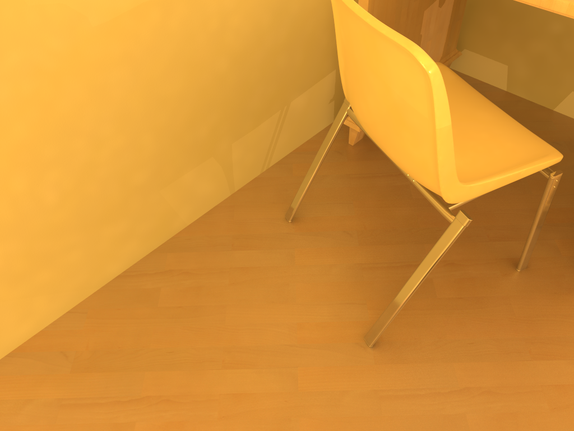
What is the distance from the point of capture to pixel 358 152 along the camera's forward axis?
1.84 m

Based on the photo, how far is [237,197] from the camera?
171 cm

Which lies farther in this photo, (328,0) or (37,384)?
(328,0)

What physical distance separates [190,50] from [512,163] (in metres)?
0.83

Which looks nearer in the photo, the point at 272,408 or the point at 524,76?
the point at 272,408

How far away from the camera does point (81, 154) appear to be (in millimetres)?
1200

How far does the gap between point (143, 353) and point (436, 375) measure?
770 mm

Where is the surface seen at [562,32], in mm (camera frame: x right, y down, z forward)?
(978, -648, 1765)

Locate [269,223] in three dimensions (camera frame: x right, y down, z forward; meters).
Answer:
(-0.06, 0.02, 1.62)

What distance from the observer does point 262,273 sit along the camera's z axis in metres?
1.49

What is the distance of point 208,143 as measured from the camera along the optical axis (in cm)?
150

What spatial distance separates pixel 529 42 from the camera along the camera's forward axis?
187 cm

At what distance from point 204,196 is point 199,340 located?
48 centimetres

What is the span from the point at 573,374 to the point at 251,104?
1156 millimetres

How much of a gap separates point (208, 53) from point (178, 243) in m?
0.60

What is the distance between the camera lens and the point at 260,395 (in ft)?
4.09

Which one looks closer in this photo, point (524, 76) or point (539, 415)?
point (539, 415)

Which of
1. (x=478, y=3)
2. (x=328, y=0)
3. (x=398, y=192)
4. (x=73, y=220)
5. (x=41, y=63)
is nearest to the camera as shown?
(x=41, y=63)

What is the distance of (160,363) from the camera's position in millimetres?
1314

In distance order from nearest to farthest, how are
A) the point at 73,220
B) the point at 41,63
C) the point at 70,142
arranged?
the point at 41,63
the point at 70,142
the point at 73,220

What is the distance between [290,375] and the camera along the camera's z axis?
4.19 ft

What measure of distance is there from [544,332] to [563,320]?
0.24 feet

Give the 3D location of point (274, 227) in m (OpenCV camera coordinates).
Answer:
(-0.04, 0.04, 1.61)
